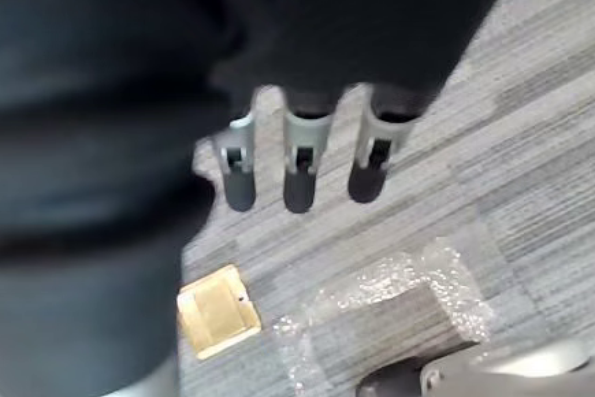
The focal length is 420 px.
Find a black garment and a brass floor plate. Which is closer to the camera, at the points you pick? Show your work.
Black garment: at (54, 58), depth ≈ 4.5 cm
Brass floor plate: at (215, 307), depth ≈ 66.8 cm
Depths: 4.5 < 66.8
Answer: black garment
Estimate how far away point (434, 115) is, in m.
0.650
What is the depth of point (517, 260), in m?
0.607
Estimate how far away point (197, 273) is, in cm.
68.6
